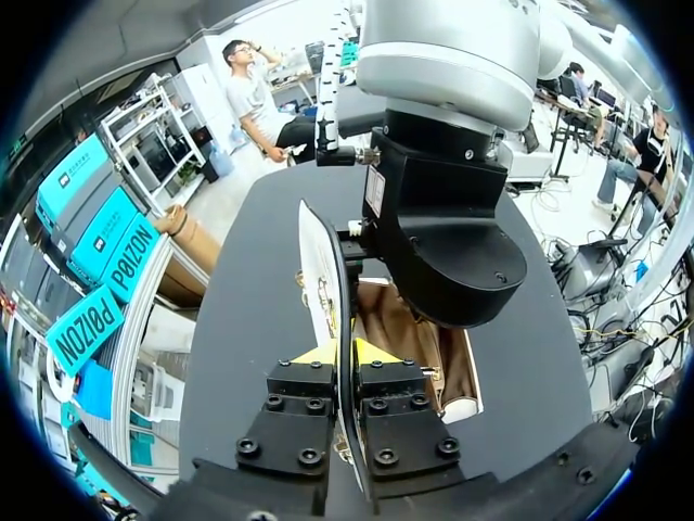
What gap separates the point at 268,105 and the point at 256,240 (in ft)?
4.525

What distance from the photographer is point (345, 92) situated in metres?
1.366

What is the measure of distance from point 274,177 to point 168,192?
310.6 cm

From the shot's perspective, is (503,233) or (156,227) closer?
(503,233)

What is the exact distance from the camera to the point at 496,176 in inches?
4.07

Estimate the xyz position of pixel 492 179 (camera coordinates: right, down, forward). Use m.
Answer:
(0.082, -0.044, 0.105)

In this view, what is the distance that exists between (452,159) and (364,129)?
103.8 cm

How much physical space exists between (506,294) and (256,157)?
375.1cm

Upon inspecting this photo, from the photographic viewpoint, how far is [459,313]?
0.093 metres

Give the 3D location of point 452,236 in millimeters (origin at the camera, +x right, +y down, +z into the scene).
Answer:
(52, -11, 104)

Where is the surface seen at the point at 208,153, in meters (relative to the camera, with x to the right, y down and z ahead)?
(-2.305, -1.755, 3.048)

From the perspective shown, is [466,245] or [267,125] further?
[267,125]

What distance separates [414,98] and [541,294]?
37.2cm

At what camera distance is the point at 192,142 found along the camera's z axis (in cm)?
273.2

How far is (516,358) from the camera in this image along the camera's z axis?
235 mm

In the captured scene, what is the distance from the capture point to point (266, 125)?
1335mm

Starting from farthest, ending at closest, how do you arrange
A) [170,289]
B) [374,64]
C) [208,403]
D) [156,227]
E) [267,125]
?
[267,125] > [170,289] > [156,227] > [208,403] > [374,64]

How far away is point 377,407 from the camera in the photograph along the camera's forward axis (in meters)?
0.063

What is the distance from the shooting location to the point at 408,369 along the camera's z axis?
8.2 cm

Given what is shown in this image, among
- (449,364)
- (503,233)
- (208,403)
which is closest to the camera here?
(503,233)

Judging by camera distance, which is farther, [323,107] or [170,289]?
[170,289]

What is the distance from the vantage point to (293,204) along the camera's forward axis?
570 mm

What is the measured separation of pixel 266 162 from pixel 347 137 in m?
2.314
